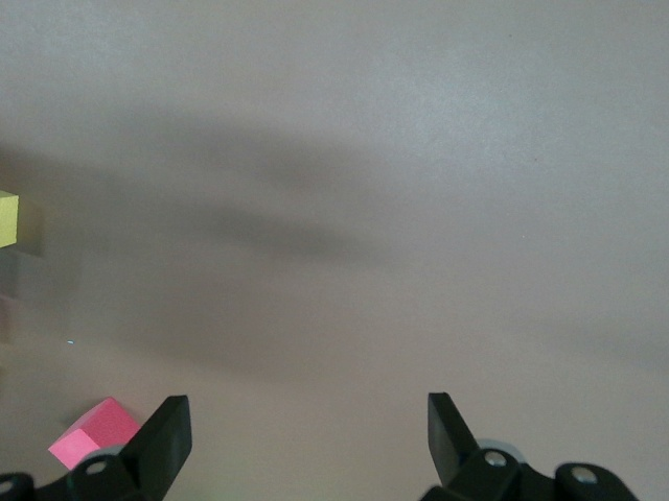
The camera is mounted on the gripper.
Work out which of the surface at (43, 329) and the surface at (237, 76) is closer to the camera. The surface at (237, 76).
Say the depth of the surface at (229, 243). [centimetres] About 45.3 cm.
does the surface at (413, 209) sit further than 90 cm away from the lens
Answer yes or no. No.
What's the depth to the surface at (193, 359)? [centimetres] About 50.0 cm.
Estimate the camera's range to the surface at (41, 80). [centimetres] About 41.9 cm.
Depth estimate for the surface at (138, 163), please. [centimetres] About 43.5 cm.
